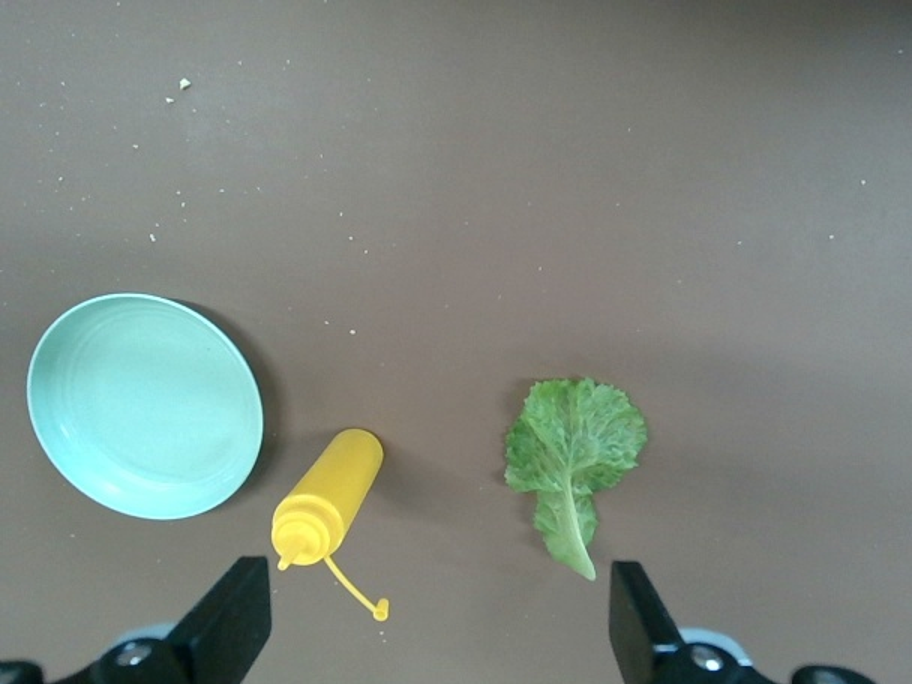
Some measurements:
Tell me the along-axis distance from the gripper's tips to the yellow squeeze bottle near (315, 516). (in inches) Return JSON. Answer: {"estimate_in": 7.3}
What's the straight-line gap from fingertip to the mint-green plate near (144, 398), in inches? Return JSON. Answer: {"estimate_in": 17.3}
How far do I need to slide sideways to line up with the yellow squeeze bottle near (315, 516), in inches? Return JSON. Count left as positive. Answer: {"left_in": 3.5}
